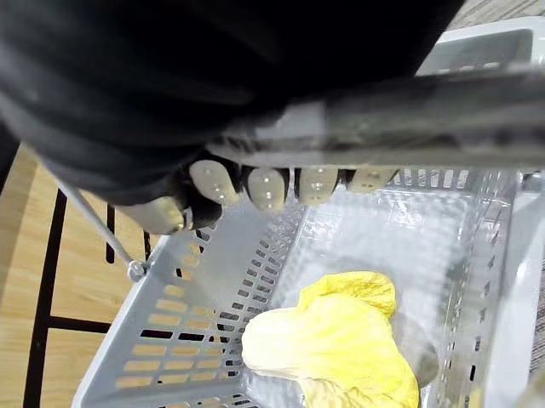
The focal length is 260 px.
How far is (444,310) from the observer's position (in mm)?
259

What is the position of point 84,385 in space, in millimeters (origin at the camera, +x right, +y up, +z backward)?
(-138, -132, -195)

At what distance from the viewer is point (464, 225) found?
0.28 meters

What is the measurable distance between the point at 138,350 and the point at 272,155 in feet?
0.75

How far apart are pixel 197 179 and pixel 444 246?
0.30 meters

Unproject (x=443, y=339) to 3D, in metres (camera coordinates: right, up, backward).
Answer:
(0.173, -0.122, -0.249)

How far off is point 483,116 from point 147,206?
8.5 cm

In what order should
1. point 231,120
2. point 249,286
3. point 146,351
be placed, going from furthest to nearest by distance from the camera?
1. point 249,286
2. point 146,351
3. point 231,120

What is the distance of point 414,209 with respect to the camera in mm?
312

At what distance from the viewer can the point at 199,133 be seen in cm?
6.3

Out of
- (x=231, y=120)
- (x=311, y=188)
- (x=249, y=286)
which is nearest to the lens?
(x=231, y=120)

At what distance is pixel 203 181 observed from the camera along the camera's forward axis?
0.285ft

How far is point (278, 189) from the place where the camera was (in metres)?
0.09

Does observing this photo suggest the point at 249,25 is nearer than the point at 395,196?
Yes

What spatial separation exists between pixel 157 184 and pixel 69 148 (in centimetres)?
2.2

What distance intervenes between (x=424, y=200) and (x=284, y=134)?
31.2cm

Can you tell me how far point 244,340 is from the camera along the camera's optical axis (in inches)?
11.49

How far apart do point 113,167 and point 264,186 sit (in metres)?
0.04

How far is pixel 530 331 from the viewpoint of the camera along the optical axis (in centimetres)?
10.2

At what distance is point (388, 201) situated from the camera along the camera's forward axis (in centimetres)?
33.2

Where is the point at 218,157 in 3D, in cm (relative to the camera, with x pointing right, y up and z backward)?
(-1.4, 1.7, -7.9)

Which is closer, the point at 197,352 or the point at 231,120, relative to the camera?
the point at 231,120

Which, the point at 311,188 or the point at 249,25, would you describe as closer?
the point at 249,25
